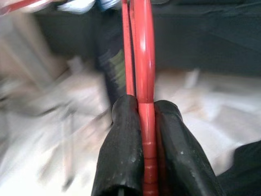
Need to know if pixel (150, 176) is further from the camera than pixel (245, 124).
No

Let me know the depth of pixel (39, 149). Answer in centimeters.
90.3cm

What's the spatial distance between pixel (39, 149) and pixel (147, 117)? Answer in centimeters.
100.8cm

What's nearer the camera in this picture, pixel (147, 117) or pixel (40, 154)?
Pixel (147, 117)

How far is pixel (49, 189) from me, looking through this camera? Answer in centimeters.
76.1cm

